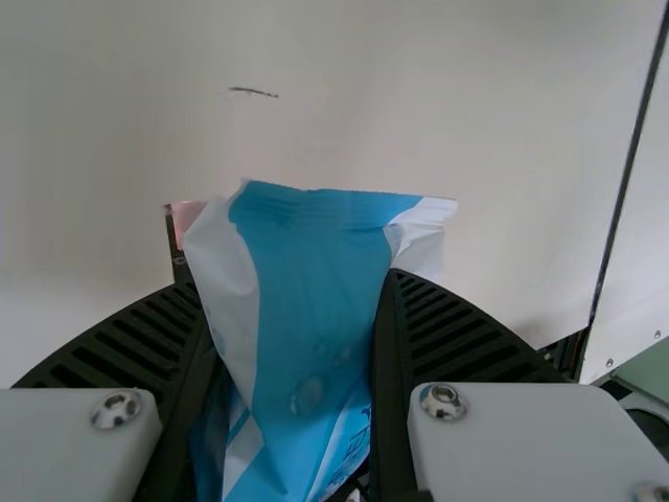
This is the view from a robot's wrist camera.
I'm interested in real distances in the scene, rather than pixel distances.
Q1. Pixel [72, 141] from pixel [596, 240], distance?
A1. 48.5 centimetres.

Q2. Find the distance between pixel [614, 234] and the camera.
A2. 46.2 centimetres.

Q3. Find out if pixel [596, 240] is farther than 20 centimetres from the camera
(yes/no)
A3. Yes.

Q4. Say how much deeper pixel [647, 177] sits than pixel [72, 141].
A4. 27.6 centimetres.

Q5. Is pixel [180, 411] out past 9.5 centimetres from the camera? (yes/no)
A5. No.

